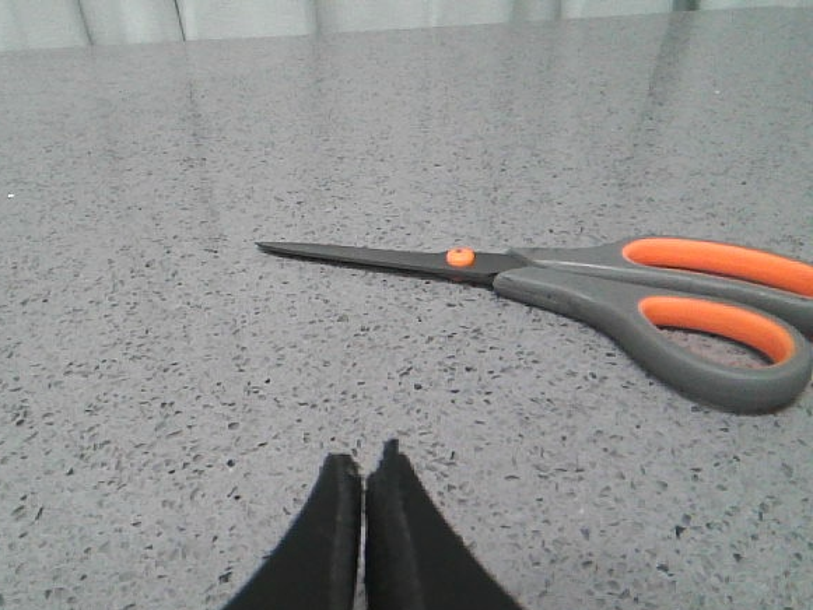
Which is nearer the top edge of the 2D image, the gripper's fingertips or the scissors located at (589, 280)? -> The scissors located at (589, 280).
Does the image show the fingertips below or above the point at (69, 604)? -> Above.
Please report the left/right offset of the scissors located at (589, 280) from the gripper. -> 3.0 inches right.
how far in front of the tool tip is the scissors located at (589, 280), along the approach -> Approximately 4.7 inches.
